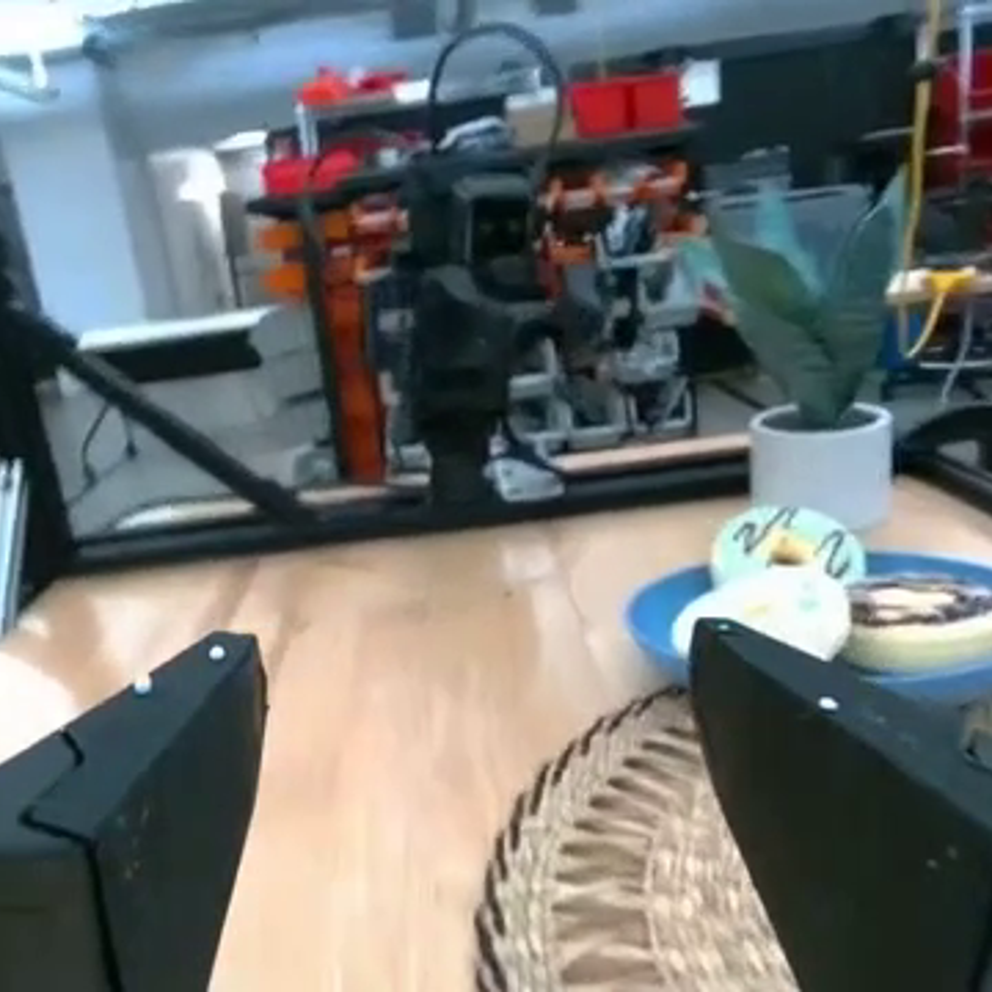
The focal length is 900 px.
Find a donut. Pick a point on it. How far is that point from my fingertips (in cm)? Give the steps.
Where the fingertips would meet: at (483, 654), depth ~ 10.9 cm
Donut: at (786, 602), depth ~ 42.0 cm
Forward = object depth - fingertip depth = 42.0 - 10.9 = 31.1 cm
Right of the fingertips ~ 17.4 cm
Down from the fingertips ~ 2.9 cm
Straight-line distance = sqrt(forward**2 + right**2 + down**2) = sqrt(31.1**2 + 17.4**2 + 2.9**2) = 35.8 cm
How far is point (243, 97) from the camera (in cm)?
475.0
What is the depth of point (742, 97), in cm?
408.3
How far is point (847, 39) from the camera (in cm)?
395.7
